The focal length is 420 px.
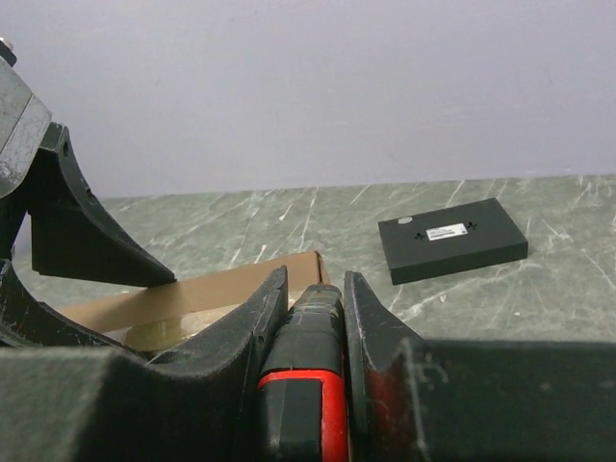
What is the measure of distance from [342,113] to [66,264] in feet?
1.57

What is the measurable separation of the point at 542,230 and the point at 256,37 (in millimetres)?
477

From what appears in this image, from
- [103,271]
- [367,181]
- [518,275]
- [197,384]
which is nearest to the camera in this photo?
[197,384]

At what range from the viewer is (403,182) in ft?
2.19

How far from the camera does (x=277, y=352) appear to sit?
0.09 m

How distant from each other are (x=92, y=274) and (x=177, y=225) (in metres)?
0.49

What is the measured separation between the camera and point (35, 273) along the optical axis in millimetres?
721

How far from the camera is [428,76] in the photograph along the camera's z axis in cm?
56.4

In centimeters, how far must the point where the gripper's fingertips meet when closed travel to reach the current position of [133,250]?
14.7

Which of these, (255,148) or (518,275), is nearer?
(518,275)

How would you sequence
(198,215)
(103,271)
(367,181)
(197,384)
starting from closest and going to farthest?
1. (197,384)
2. (103,271)
3. (367,181)
4. (198,215)

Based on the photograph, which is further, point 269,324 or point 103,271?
point 103,271

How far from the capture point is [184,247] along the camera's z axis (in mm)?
671

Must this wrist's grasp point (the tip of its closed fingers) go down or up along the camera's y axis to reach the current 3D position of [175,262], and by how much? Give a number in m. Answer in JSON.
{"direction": "down", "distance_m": 0.029}

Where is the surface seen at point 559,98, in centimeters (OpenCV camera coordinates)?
(33.2, -17.5, 52.4)

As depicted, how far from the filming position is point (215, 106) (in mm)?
707

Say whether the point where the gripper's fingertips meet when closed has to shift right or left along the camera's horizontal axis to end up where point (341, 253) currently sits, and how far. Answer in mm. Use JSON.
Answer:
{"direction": "right", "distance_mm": 40}

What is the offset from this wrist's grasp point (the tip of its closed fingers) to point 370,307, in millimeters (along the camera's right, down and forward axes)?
(11, 1, -45)

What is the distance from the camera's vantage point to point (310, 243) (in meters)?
0.59

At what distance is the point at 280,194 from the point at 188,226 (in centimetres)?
16.5

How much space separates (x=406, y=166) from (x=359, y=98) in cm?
13.0

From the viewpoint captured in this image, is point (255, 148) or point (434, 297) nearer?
point (434, 297)

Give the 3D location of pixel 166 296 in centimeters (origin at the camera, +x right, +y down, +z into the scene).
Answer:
(-8.7, 4.1, 26.4)

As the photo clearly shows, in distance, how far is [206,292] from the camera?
0.848 feet

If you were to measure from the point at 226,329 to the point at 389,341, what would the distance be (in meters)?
0.04

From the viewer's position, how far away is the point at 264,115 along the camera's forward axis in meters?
0.69

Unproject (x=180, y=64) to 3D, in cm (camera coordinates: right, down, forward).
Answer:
(-20.4, -26.9, 68.3)
